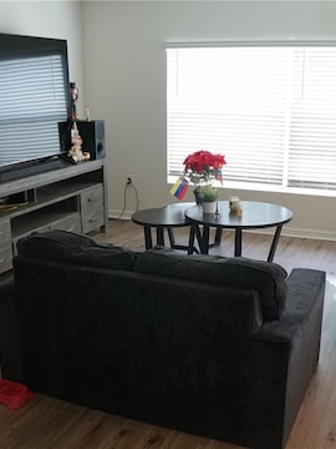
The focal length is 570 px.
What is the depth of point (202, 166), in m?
4.227
